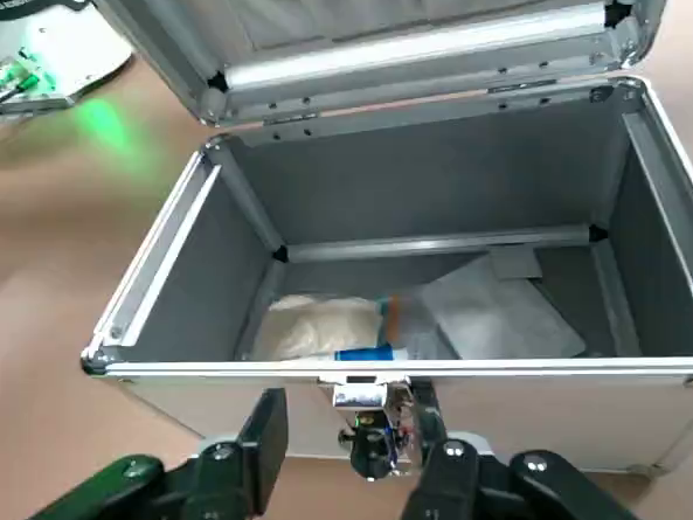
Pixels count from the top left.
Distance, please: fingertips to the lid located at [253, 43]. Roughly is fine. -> Looks like 22cm.
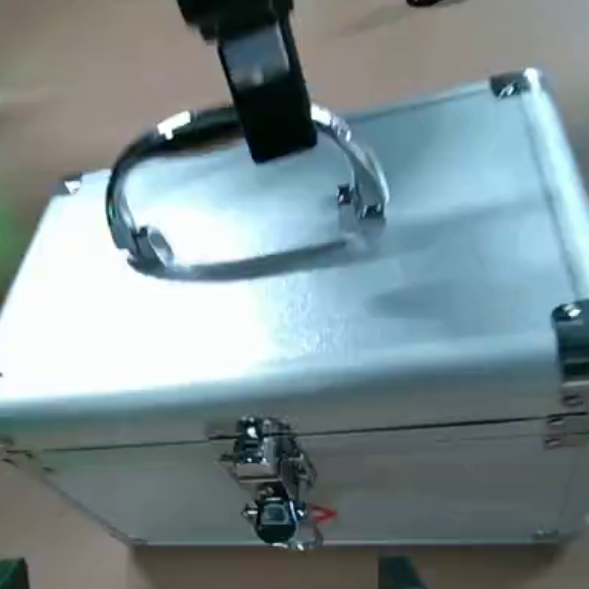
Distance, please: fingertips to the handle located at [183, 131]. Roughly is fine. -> Looks like 16cm.
